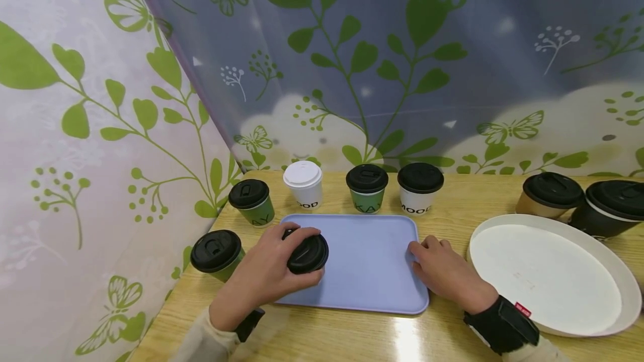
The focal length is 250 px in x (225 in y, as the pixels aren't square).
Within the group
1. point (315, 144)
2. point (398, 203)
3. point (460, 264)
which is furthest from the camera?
point (315, 144)

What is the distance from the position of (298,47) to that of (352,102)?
16.1 cm

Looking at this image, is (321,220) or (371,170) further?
(321,220)

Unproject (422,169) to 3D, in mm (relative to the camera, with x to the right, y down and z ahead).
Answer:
(203, -26, 510)

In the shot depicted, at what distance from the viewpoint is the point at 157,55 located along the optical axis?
0.481m

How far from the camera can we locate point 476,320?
32.8cm

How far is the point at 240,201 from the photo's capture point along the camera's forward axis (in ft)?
1.761

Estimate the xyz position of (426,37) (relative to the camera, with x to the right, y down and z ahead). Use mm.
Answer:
(181, -278, 441)

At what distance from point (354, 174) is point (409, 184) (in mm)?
114

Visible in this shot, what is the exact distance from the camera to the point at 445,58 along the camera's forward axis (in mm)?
458

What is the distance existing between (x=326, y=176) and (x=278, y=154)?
0.155 m

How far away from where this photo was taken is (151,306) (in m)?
0.461

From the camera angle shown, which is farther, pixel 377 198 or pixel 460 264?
pixel 377 198

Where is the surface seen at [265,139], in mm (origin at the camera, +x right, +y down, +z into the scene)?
(-155, -125, 689)

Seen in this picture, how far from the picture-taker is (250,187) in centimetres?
54.4

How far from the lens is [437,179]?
0.503 m

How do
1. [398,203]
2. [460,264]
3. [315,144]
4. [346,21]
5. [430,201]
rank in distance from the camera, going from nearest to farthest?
[460,264]
[346,21]
[430,201]
[398,203]
[315,144]

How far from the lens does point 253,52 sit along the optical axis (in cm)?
52.9

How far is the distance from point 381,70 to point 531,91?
11.35 inches

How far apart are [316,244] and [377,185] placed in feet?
0.647

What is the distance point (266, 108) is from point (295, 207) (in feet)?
0.929

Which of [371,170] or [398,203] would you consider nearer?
[371,170]

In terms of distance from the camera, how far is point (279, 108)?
2.011 feet
